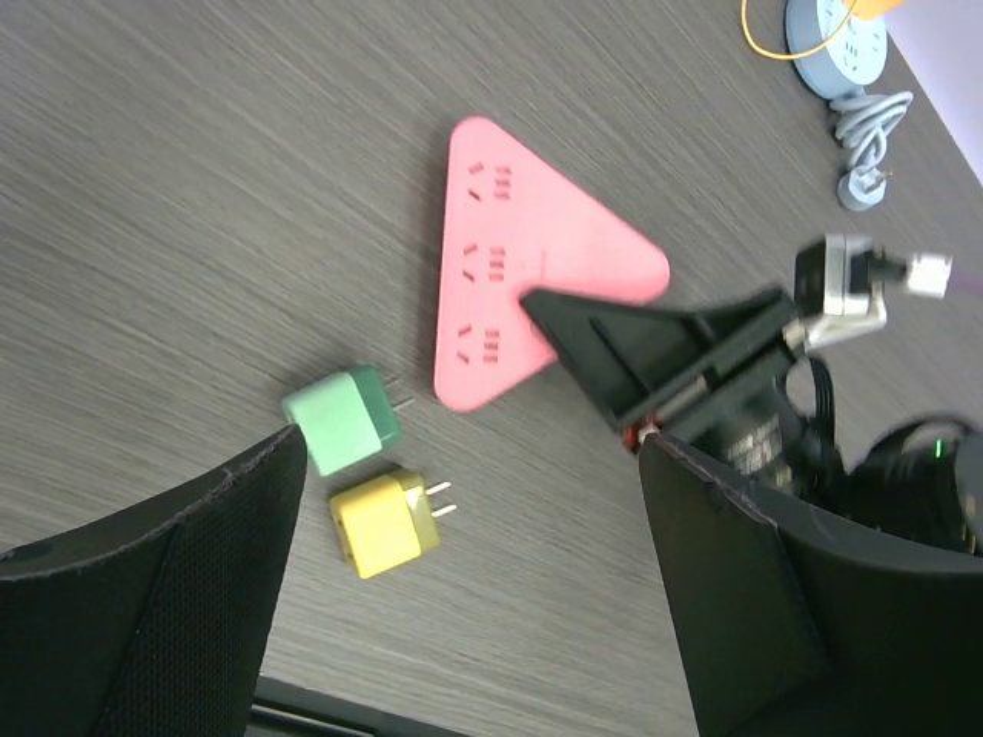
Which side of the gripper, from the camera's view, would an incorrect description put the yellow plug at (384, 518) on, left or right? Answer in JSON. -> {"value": "right"}
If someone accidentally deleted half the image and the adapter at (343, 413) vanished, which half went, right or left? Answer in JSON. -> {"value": "left"}
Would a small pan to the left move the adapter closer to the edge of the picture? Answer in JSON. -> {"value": "no"}
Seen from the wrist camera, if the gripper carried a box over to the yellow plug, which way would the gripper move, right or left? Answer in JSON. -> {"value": "left"}
